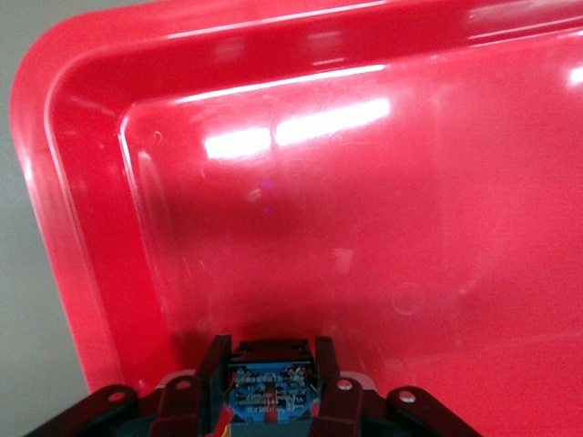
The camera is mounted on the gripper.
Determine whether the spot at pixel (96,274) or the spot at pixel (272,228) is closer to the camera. The spot at pixel (96,274)
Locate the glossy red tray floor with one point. (364,228)
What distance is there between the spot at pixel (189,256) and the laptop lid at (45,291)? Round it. Not visible
